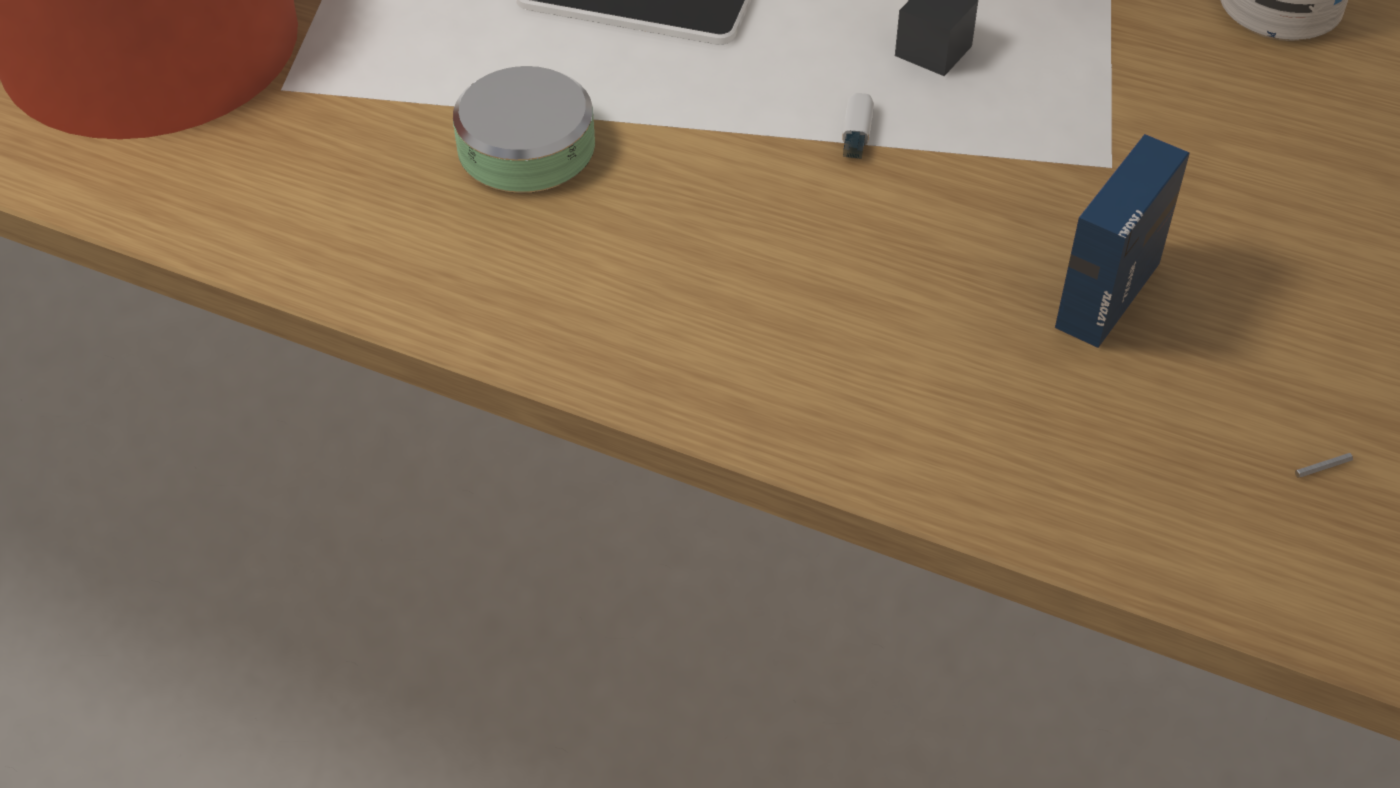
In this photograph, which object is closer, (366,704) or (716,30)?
(716,30)

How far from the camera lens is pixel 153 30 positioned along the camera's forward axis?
41.72 inches

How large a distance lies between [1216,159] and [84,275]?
1.369m

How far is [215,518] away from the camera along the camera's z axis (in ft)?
5.901

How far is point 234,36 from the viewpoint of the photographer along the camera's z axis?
1100mm

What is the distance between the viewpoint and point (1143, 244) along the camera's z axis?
0.978 m

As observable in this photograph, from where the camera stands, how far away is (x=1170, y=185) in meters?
0.970

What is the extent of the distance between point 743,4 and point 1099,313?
35.4 cm

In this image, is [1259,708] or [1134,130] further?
[1259,708]

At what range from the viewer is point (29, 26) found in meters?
1.053

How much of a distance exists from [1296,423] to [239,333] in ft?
4.261

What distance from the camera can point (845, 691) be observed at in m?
1.666

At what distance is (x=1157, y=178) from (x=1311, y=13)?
0.894ft

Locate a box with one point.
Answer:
[1120,239]

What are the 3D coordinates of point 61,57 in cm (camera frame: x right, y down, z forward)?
(-38.2, -20.1, 106.7)

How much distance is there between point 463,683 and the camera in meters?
1.673

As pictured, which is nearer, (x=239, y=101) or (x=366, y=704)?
(x=239, y=101)

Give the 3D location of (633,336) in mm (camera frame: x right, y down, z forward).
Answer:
(-38, -32, 1007)
